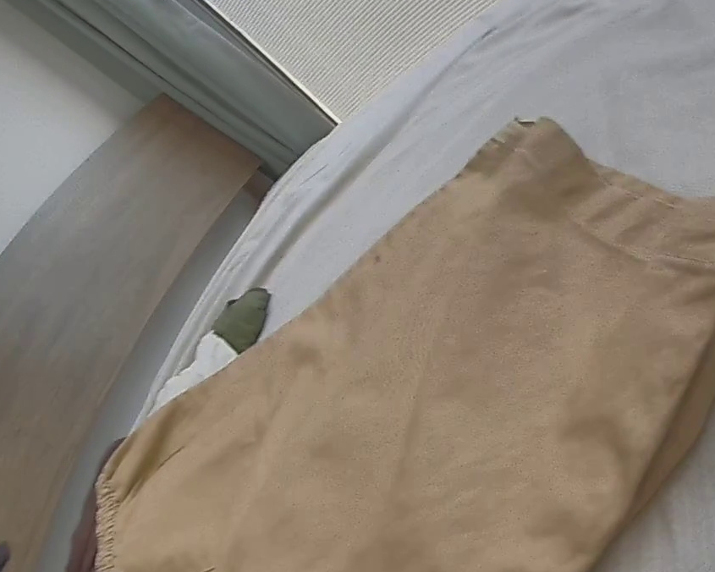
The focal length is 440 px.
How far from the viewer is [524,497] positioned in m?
0.100

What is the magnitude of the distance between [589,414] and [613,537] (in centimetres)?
3.3

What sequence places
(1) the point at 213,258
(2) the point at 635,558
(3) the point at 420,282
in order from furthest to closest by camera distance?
(1) the point at 213,258
(3) the point at 420,282
(2) the point at 635,558

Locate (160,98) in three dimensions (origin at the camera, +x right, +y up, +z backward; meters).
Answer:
(-0.622, 0.578, -1.345)

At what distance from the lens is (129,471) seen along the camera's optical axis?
1.189 ft

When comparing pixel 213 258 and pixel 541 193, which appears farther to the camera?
pixel 213 258

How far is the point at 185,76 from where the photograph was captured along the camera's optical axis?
1.263 meters

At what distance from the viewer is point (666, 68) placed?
0.202 m

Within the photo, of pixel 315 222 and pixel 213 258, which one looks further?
pixel 213 258

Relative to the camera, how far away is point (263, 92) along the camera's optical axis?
4.176 feet

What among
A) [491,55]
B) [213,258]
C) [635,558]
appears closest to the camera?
[635,558]

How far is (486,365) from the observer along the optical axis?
0.143 meters

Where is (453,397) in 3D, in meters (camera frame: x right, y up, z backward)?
(0.032, -0.038, -0.145)

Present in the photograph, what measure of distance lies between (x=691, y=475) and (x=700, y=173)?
0.120 metres

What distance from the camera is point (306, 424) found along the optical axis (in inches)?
8.98

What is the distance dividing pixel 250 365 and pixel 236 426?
0.058m

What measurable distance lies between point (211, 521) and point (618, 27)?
1.508ft

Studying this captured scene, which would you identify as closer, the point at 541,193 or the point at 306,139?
the point at 541,193

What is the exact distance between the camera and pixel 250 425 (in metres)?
0.299

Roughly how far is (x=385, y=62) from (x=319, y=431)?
1.218m

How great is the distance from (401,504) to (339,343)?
0.157 metres

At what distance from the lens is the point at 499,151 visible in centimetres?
26.1

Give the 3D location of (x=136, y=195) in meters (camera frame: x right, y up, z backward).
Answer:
(-0.598, 0.253, -1.193)
